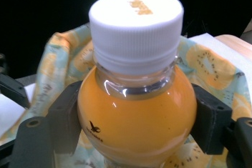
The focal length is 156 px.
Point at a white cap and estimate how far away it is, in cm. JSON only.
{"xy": [136, 29], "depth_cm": 4.6}
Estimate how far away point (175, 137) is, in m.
0.068
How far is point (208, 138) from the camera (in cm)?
7.2
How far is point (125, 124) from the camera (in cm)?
6.3
